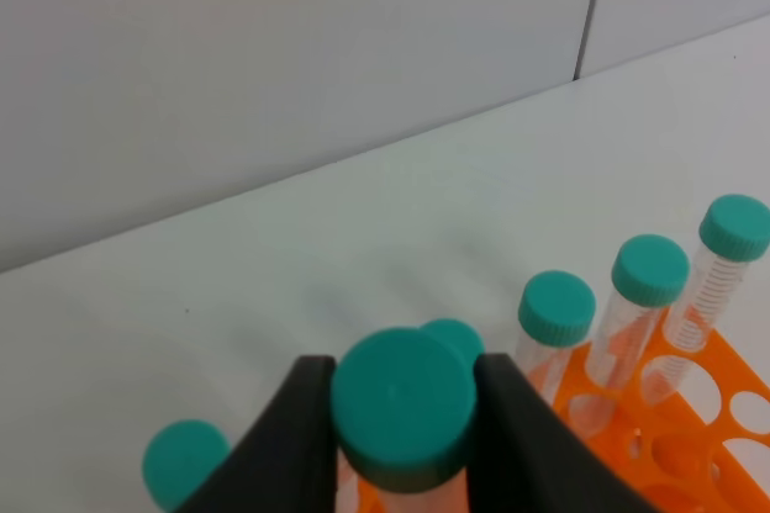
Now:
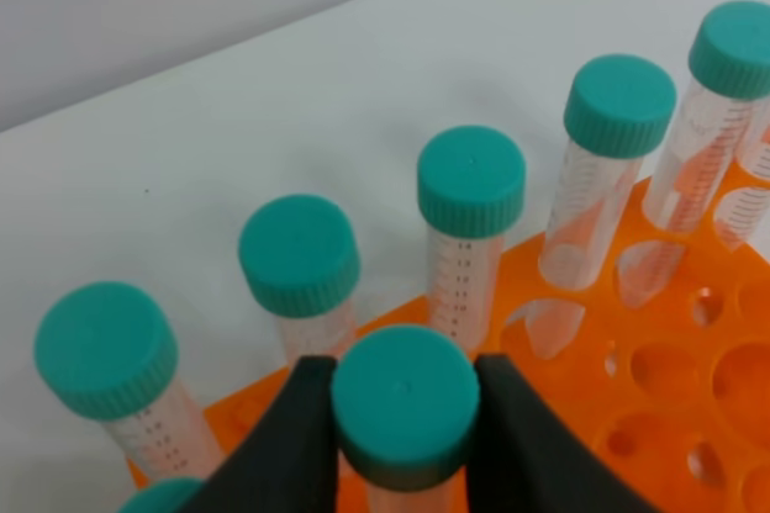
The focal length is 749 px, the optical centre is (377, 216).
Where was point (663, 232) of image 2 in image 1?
[599, 388]
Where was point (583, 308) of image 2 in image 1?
hidden
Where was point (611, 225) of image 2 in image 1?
[554, 385]
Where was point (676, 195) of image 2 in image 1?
[608, 362]
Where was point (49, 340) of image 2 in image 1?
[152, 464]
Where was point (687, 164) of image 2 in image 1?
[615, 341]
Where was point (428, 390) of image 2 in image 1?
moved
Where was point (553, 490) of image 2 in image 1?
on the gripper
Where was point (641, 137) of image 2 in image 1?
[569, 334]
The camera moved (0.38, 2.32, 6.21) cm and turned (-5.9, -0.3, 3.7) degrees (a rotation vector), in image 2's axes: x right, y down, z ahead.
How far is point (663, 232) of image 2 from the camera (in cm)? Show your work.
In image 1: (599, 388)
Lens distortion: small
With the camera's turn undone = (599, 388) rotated by (5.9, 0.3, -3.7) degrees = (607, 294)
Parallax in y = 294 - 232 = 62 px
Pixels from centre = 294 - 216 = 78 px
Depth = (focal length * move down - pixels from centre * move ahead) / parallax = (749 * 2.32 - 78 * 6.21) / 62 = (1737.68 - 484.38) / 62 = 1253.3 / 62 = 20.2 cm
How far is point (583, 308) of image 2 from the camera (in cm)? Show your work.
In image 1: hidden, so can't triangulate
Depth: about 19.9 cm
